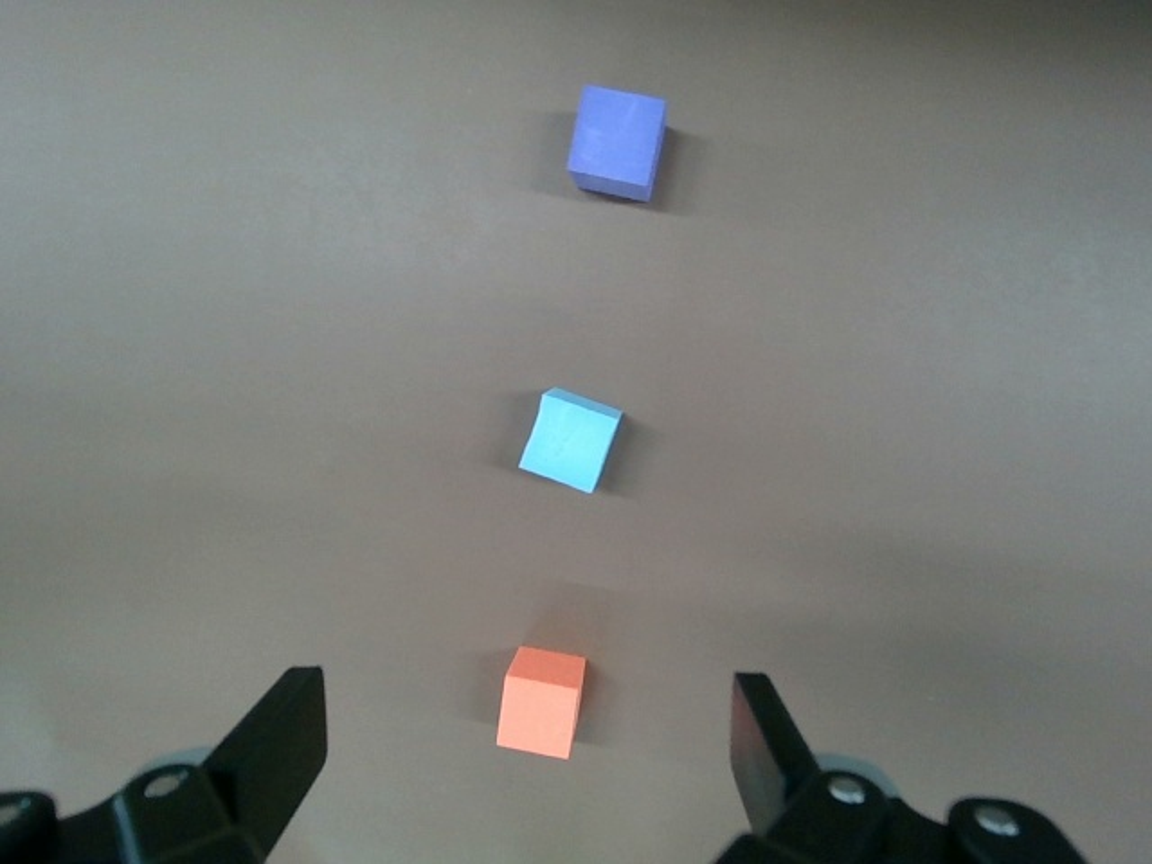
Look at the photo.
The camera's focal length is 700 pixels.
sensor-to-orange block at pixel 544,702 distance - 0.562 meters
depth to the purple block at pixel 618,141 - 0.494 meters
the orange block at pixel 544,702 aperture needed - 0.066 meters
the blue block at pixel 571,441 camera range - 0.528 meters
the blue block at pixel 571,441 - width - 0.060 meters
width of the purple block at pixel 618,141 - 0.063 meters
